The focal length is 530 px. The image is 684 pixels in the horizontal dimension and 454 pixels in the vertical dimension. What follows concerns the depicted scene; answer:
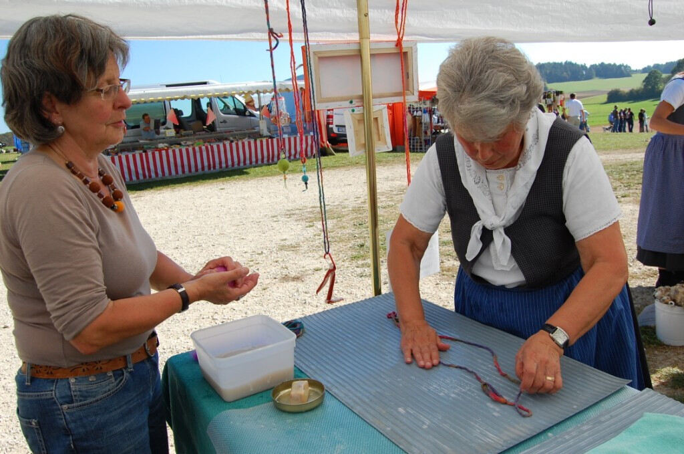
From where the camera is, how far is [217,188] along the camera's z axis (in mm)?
10055

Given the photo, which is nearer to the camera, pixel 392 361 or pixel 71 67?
pixel 71 67

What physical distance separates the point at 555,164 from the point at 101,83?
1119mm

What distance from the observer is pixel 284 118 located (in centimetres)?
276

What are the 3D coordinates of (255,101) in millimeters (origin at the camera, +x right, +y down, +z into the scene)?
(-2700, -3899, 16438)

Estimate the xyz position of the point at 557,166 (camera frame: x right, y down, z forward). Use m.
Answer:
(0.56, -0.16, 1.37)

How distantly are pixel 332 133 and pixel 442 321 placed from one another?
13.0 m

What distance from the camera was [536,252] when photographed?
1.43m

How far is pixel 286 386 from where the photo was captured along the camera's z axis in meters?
1.23

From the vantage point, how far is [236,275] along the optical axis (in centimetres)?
134

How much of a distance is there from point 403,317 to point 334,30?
1.76 metres

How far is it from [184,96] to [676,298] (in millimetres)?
11662

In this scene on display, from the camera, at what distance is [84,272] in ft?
3.45

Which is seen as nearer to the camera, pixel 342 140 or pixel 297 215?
pixel 297 215

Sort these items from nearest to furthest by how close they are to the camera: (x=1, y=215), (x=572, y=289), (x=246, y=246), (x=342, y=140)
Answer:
1. (x=1, y=215)
2. (x=572, y=289)
3. (x=246, y=246)
4. (x=342, y=140)

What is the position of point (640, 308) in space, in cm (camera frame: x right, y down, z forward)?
(201, 55, 355)

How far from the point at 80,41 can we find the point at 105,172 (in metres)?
0.34

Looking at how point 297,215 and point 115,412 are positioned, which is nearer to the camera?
point 115,412

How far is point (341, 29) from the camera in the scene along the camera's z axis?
2.73 m

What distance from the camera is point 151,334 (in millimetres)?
1387

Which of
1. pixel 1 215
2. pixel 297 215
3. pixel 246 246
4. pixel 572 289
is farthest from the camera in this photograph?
pixel 297 215

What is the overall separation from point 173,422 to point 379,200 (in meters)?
6.46

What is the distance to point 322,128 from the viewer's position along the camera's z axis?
3.92m
